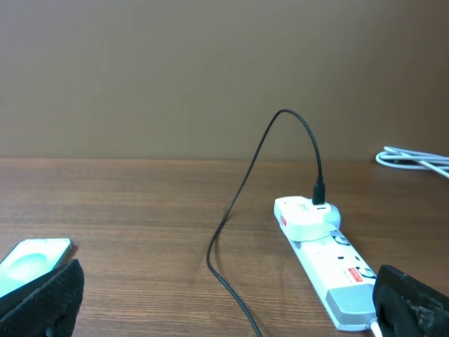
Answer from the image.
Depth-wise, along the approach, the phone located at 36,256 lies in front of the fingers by 211 mm.
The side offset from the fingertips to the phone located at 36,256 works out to 234 mm left.
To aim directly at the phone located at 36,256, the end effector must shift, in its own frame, down.
